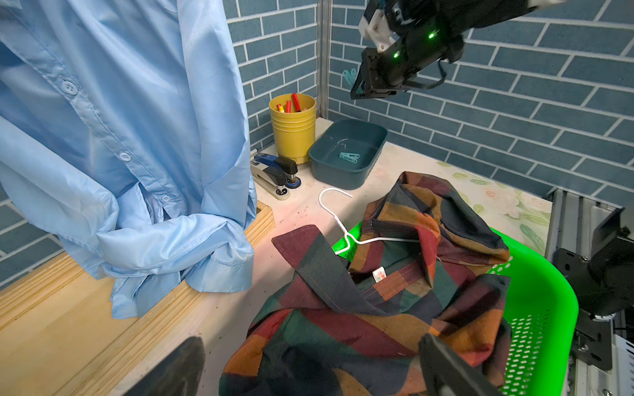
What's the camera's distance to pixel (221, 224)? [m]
about 0.359 m

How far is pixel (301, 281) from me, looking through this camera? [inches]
about 9.5 in

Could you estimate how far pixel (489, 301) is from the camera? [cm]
about 25.0 cm

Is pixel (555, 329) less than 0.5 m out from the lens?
yes

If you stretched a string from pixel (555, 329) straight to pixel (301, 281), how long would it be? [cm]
about 29.6 cm

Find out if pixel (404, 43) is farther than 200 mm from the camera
yes

